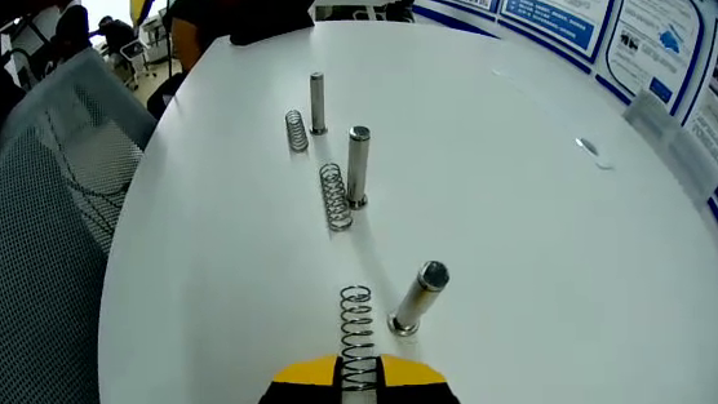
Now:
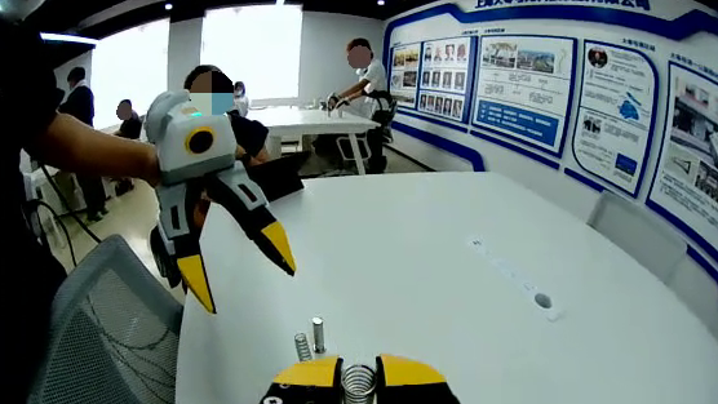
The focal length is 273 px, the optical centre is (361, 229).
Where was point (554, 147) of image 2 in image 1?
[587, 52]
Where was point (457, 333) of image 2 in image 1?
[499, 138]
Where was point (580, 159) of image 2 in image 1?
[613, 70]
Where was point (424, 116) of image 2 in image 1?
[448, 2]
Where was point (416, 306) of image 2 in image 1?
[446, 105]
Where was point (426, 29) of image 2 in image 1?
out of view
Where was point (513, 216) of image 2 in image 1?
[547, 76]
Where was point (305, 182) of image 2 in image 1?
[315, 21]
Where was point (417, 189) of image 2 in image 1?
[442, 34]
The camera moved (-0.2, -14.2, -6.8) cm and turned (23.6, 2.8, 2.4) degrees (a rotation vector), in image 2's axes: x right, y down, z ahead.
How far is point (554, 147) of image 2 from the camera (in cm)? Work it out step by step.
Match in image 1: (587, 52)
Lens distortion: too large to triangulate
Depth by eye ≈ 176.3 cm
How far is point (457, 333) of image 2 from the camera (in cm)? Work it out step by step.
Match in image 1: (499, 138)
Lens distortion: too large to triangulate
Depth by eye ≈ 35.6 cm
